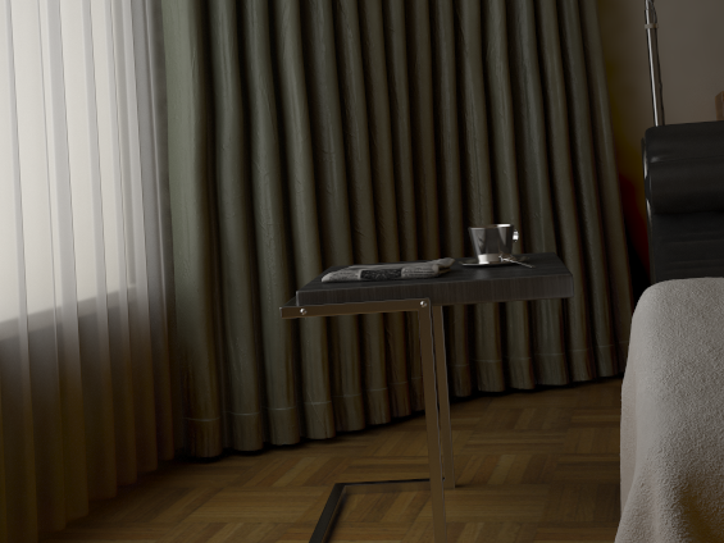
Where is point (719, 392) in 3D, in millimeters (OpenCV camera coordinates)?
(488, 164, 1573)

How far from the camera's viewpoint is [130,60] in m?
2.80

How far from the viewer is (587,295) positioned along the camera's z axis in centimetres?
367

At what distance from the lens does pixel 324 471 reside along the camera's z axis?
2.91m

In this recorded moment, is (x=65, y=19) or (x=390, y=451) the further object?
(x=390, y=451)

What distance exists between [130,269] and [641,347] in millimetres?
1484

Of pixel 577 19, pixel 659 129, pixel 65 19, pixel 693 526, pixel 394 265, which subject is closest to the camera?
pixel 693 526

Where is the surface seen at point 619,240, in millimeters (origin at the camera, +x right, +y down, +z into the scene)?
(844, -102, 3713)

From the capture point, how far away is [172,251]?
10.1 ft

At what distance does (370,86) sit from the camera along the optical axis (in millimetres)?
3276

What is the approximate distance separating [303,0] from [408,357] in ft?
3.59

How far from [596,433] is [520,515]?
69cm

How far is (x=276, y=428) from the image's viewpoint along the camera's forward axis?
313 centimetres

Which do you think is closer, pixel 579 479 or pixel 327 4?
pixel 579 479

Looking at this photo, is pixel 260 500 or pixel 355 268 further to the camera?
pixel 260 500

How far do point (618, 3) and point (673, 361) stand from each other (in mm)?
2502

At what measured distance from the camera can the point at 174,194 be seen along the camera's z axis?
304 cm

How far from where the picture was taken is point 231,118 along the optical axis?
9.94 feet

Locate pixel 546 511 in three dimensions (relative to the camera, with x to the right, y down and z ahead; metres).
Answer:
(0.39, 0.49, 2.45)

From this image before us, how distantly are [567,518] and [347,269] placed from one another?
68cm

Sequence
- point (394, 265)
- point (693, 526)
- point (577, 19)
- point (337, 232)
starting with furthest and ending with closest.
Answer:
point (577, 19) → point (337, 232) → point (394, 265) → point (693, 526)

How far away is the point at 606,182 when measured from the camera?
3.71 meters

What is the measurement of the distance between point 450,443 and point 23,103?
1.21m
